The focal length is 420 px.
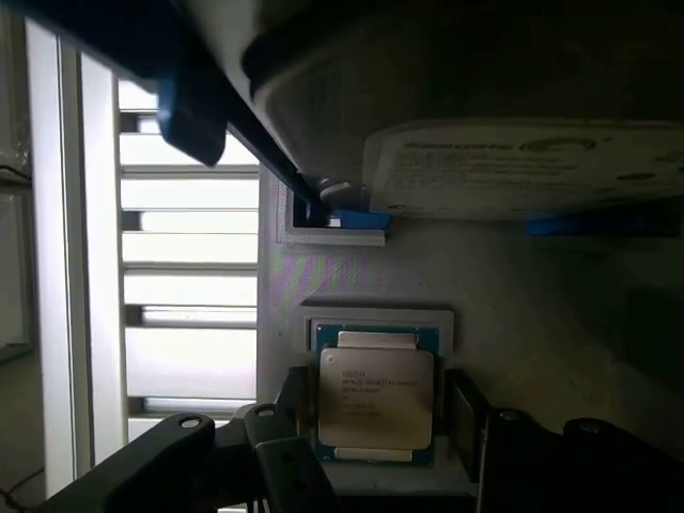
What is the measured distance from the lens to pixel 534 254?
0.161 metres

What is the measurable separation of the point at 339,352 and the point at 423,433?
42 mm

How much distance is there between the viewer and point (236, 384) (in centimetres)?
17.7

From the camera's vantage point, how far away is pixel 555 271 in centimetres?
16.1

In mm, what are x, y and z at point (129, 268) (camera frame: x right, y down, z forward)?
(-90, 3, 177)

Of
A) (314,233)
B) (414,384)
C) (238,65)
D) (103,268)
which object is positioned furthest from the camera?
(103,268)

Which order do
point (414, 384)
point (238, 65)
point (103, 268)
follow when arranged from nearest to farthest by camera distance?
point (238, 65) < point (414, 384) < point (103, 268)

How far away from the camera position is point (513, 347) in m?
0.164

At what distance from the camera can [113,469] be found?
8.0 centimetres

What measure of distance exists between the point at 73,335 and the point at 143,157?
82mm

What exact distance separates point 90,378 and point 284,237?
0.122 meters

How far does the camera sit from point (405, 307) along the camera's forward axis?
0.164 metres

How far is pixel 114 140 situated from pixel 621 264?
0.682 feet

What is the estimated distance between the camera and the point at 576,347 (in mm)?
163

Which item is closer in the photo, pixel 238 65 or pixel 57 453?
pixel 238 65

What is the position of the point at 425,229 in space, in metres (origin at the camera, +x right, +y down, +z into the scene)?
(0.033, -0.012, 0.162)

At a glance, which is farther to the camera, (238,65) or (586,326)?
(586,326)

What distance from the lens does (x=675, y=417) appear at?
0.529ft

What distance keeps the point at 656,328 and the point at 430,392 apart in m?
0.092

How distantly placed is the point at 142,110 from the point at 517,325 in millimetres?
174

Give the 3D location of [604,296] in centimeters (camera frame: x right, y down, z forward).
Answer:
(10.1, 1.4, 16.1)

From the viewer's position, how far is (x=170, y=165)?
0.566 feet

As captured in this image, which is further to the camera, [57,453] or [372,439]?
[57,453]
